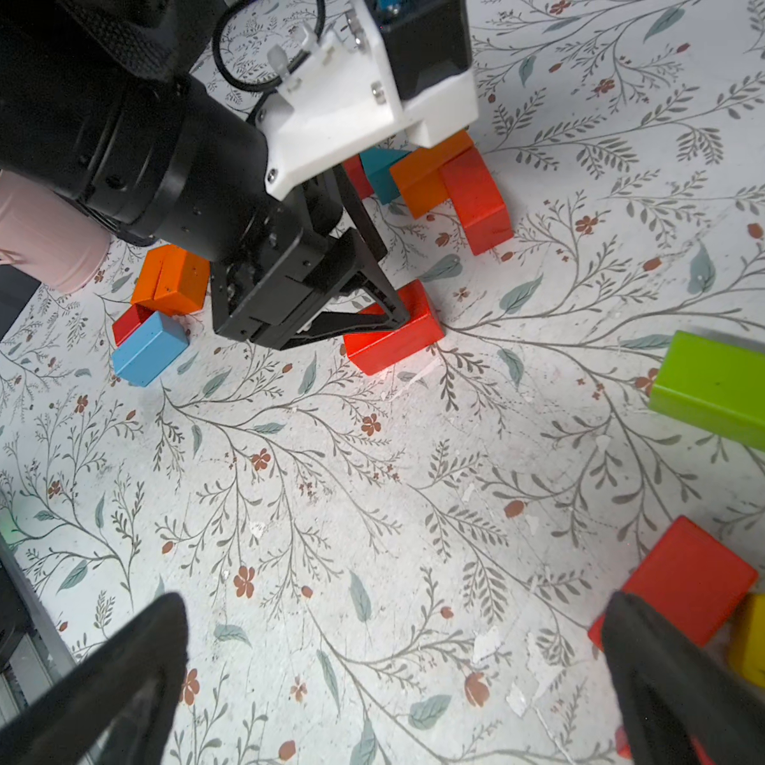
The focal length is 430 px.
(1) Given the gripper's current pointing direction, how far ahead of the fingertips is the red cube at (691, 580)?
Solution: 2.0in or so.
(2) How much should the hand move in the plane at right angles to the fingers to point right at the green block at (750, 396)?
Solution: Slide 5.6in right and 0.0in up.
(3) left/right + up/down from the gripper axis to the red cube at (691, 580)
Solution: Go 4.3in right and 2.0in down.
